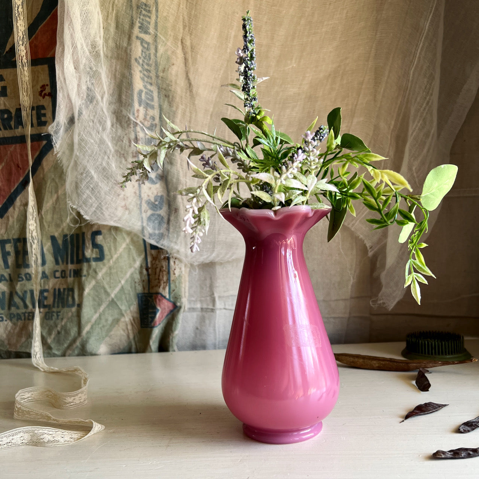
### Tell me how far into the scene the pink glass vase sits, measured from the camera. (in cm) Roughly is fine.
67 cm.

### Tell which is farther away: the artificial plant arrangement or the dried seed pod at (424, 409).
The dried seed pod.

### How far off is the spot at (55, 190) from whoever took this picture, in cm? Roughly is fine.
102 cm.

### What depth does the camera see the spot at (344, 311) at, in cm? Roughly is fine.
108 cm.

